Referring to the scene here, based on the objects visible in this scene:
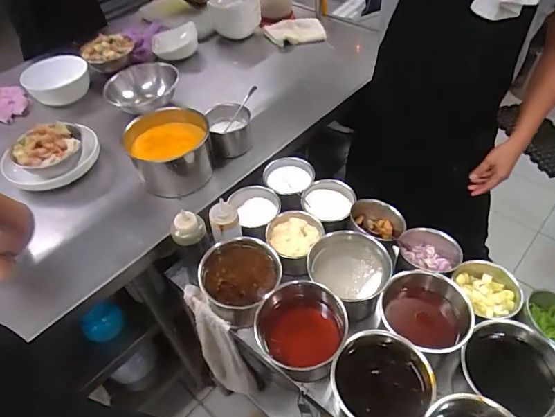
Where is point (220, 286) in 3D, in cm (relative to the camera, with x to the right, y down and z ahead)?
(-10.9, 14.9, 78.7)

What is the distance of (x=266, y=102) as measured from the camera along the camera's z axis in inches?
48.84

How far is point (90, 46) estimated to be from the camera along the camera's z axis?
1.257 m

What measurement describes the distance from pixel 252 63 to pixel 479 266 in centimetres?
91.9

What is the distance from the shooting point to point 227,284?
2.582ft

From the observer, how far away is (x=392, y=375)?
0.671 m

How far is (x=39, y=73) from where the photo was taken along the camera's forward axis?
1215 millimetres

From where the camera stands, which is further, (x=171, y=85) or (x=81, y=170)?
(x=171, y=85)

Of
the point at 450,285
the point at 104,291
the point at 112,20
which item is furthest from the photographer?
the point at 112,20

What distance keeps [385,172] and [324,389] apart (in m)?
1.104

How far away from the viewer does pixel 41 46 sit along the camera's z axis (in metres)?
1.298

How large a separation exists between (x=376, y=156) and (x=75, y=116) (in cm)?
110.4

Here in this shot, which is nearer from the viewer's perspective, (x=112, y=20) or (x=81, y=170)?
(x=81, y=170)

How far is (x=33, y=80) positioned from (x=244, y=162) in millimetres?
712

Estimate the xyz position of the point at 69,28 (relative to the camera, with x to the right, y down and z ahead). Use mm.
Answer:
(-644, -558, 1275)

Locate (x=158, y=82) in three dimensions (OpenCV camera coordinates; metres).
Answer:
(-0.347, -0.365, 1.197)

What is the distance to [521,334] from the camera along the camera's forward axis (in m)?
0.684

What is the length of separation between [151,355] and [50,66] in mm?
897

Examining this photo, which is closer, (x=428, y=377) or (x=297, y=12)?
(x=428, y=377)

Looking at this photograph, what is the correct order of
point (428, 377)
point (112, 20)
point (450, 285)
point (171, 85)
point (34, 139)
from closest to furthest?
point (428, 377) < point (450, 285) < point (34, 139) < point (171, 85) < point (112, 20)

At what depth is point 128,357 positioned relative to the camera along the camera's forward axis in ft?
3.615

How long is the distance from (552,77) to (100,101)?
1153 mm

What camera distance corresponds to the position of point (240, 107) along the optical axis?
103.8cm
